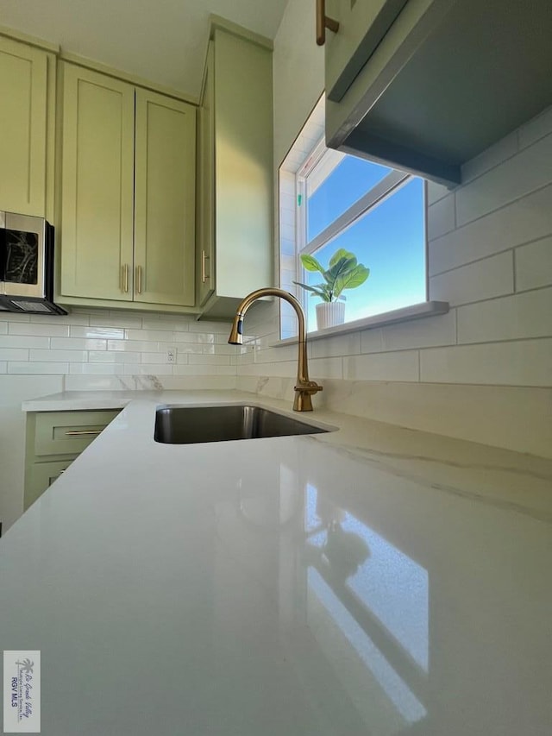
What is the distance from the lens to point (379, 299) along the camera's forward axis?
3.75 feet

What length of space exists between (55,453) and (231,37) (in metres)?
2.24

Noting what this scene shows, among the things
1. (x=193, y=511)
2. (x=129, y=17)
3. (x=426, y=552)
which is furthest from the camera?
(x=129, y=17)

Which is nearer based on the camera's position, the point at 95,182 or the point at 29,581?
the point at 29,581

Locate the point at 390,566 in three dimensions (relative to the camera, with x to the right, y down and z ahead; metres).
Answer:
(0.09, 0.15, 0.24)

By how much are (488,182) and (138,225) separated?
1.84 m

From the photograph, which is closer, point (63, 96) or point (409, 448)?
point (409, 448)

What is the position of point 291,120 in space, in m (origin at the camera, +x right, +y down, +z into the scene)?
(0.07, -1.17, 1.51)

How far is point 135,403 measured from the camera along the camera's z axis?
138cm

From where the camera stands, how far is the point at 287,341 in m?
1.43

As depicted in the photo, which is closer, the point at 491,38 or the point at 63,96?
the point at 491,38

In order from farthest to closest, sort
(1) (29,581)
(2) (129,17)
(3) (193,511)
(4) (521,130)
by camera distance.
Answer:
(2) (129,17)
(4) (521,130)
(3) (193,511)
(1) (29,581)

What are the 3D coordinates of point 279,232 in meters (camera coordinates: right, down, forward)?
(0.02, -0.71, 1.67)

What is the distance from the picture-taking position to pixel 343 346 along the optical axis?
1078 millimetres

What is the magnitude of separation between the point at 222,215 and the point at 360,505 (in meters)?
1.59

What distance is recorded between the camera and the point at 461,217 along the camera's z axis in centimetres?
68

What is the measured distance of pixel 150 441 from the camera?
65cm

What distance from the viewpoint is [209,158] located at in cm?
172

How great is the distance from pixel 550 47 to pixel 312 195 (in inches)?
51.5

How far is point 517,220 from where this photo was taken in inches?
22.9

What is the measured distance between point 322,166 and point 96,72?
4.74ft

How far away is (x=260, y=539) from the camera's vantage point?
0.89 ft

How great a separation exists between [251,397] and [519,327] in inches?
51.3
